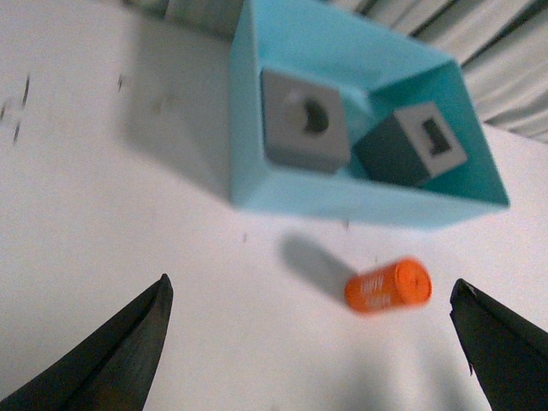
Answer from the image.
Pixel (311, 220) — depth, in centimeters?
That's 39.5 cm.
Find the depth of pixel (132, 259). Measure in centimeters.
The depth is 29.9 cm.
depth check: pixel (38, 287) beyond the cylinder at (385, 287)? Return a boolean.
false
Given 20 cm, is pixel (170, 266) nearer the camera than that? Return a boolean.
false
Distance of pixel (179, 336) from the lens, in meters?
Maybe 0.291 m.
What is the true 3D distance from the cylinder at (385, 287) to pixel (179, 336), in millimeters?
They're about 192 mm apart.
